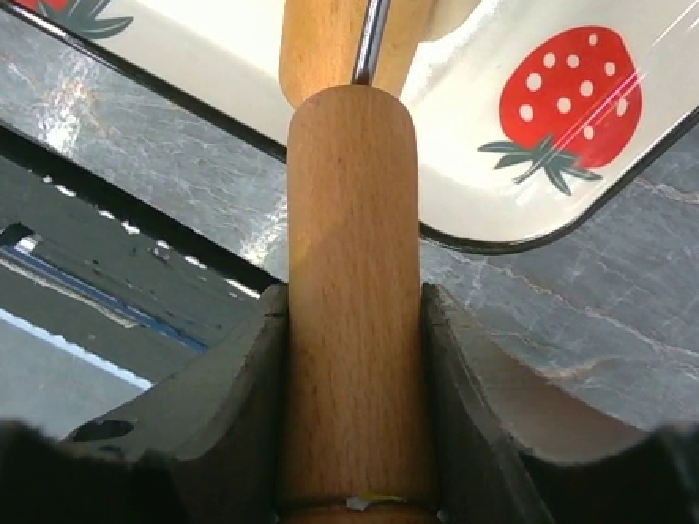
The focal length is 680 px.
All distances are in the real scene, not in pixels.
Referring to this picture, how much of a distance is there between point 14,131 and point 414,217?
8.84 inches

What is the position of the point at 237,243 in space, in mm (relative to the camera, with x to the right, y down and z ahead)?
(-51, -9, 316)

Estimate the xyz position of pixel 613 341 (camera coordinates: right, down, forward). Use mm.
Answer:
(120, 36, 310)

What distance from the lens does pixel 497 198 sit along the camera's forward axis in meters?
0.261

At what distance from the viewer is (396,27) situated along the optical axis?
6.84 inches

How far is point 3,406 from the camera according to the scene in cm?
46.3

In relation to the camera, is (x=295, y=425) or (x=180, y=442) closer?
(x=180, y=442)

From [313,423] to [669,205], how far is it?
191 mm

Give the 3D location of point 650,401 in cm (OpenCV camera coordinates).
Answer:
(14.8, 6.8, 33.5)

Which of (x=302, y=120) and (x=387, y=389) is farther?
(x=302, y=120)

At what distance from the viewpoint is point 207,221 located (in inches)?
12.18

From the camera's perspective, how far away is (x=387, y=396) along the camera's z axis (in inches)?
4.69

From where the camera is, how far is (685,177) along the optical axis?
0.241m

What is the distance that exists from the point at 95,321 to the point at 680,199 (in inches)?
11.67

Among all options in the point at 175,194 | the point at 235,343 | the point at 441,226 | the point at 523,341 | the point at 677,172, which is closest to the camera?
the point at 235,343

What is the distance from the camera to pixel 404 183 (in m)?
0.145

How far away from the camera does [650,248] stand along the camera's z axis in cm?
26.8

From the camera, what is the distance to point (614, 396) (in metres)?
0.338

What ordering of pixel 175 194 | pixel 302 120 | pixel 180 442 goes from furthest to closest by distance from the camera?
1. pixel 175 194
2. pixel 302 120
3. pixel 180 442

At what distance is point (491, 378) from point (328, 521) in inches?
1.44

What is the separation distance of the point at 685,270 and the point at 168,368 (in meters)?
0.274

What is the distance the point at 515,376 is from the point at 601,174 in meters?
0.173

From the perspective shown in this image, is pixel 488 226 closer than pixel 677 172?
No
